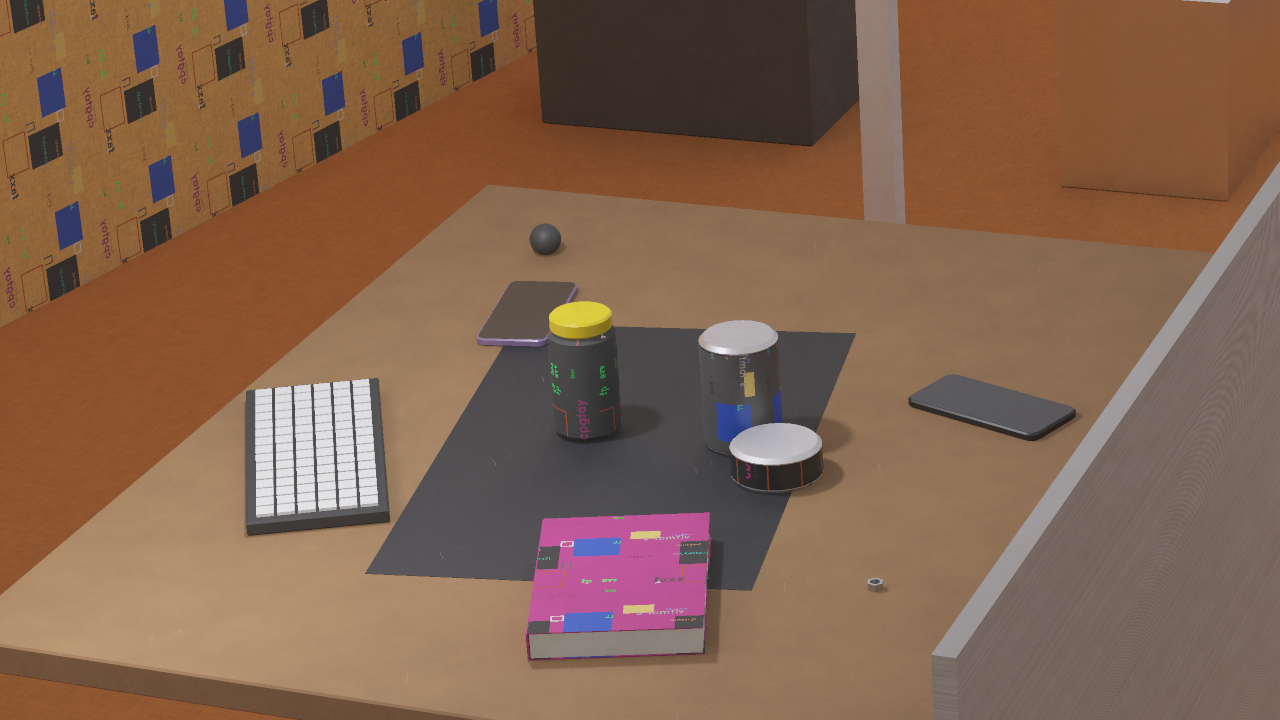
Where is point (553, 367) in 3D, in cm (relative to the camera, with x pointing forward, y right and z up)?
(357.4, -8.1, -0.7)

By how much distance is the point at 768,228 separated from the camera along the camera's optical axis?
13.318 feet

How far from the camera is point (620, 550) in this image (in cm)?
331.9

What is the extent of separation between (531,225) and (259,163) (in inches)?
107.51

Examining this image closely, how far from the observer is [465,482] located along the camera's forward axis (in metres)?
3.526

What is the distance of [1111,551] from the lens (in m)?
3.286

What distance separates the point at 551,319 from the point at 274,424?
0.971 feet

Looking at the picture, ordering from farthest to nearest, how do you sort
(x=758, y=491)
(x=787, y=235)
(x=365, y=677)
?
(x=787, y=235) → (x=758, y=491) → (x=365, y=677)

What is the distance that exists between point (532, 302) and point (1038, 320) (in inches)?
20.37

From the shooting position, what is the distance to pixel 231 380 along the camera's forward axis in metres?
6.032

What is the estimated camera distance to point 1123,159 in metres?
6.502

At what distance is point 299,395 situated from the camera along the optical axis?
12.111ft

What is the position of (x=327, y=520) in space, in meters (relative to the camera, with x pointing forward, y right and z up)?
(3.451, -0.284, -0.146)

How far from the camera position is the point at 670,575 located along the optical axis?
128.71 inches

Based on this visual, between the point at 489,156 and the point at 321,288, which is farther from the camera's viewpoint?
the point at 489,156

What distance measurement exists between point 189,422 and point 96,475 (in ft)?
0.700

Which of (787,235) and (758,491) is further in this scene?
(787,235)
